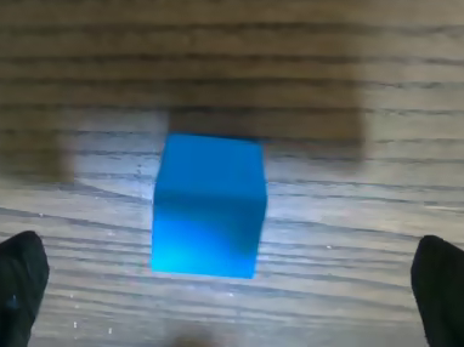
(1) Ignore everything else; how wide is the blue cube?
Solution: about 2.5 cm
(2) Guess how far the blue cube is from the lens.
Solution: about 9.2 cm
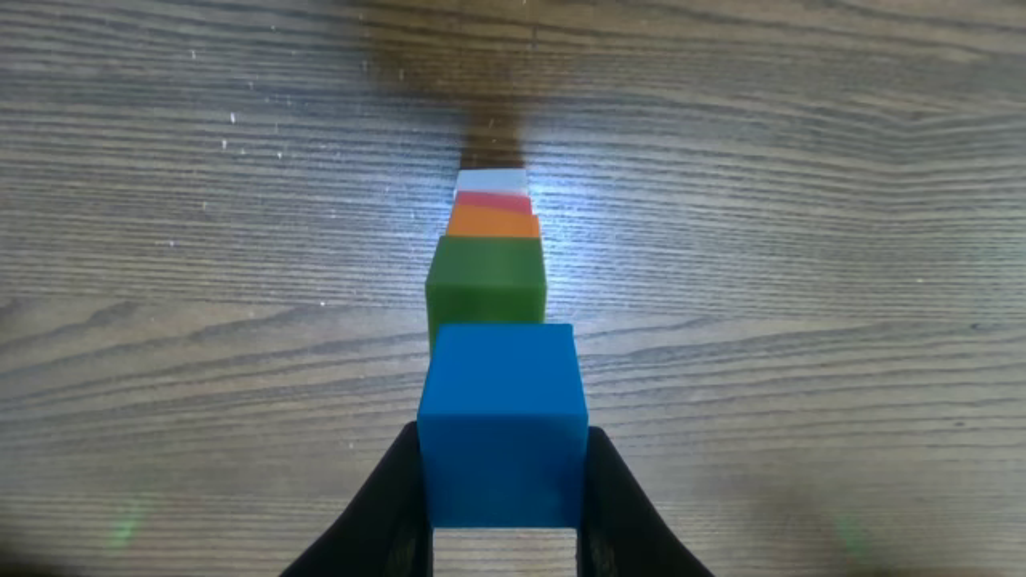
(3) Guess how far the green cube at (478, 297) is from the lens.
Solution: about 11.7 cm
